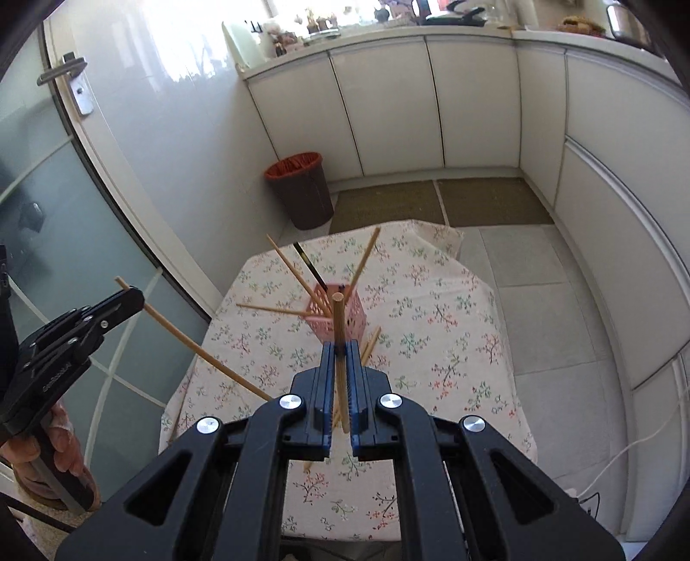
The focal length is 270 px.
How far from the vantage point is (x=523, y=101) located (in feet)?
2.401

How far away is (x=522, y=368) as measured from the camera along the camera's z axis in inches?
22.04

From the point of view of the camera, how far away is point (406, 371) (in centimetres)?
40.5

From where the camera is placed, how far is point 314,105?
98.1cm

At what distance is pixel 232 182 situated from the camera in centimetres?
89.0

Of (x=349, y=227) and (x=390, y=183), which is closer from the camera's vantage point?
(x=349, y=227)

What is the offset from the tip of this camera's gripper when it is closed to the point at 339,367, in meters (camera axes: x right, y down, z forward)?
(-0.001, 0.002, -0.009)

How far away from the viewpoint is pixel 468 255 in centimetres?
86.1

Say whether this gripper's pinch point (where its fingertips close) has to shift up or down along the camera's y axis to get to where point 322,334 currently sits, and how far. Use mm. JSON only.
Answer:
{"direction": "down", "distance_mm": 46}

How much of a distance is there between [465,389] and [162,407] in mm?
579

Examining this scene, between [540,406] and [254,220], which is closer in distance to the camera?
[540,406]

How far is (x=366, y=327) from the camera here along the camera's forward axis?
48.2cm

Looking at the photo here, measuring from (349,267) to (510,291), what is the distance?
1.770 ft

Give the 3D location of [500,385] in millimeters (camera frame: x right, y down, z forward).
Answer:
(248, 155, 336)

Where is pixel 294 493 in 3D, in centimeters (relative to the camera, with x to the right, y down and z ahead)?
(-7.0, 31.7, 30.9)

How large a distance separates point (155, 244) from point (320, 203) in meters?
0.784

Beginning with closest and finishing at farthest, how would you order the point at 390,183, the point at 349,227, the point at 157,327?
the point at 157,327
the point at 349,227
the point at 390,183

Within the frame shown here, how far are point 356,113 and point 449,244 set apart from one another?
0.763 metres

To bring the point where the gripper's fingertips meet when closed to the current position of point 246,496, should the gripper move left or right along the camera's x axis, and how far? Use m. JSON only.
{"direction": "left", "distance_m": 0.022}

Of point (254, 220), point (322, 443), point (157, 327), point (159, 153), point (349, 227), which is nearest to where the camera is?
point (322, 443)

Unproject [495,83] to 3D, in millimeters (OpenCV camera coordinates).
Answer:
(657, -851, 732)

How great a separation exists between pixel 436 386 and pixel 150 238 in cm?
61.2

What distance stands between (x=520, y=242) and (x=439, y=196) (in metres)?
0.442

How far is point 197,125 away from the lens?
678mm

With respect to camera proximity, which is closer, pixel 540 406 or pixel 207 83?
pixel 540 406

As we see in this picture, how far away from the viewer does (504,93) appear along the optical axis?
2.462ft

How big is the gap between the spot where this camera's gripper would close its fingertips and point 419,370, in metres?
0.314
